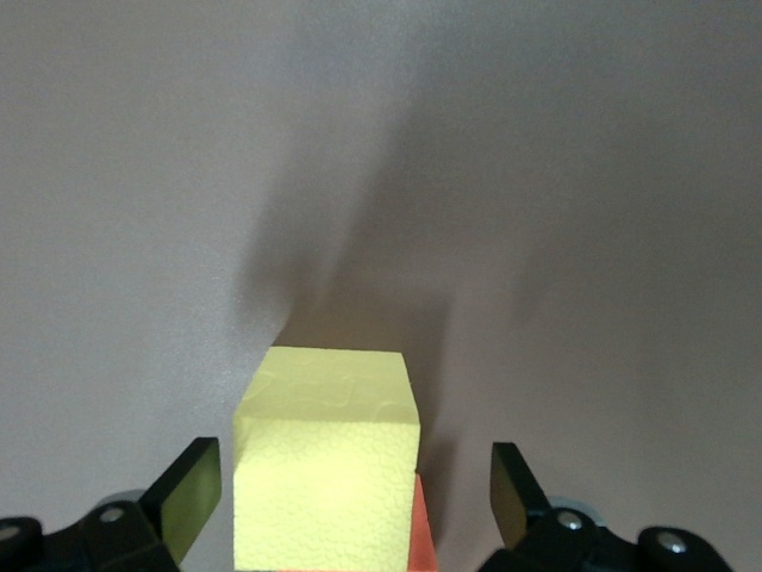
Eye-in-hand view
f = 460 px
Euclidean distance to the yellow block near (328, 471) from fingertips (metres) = 0.02
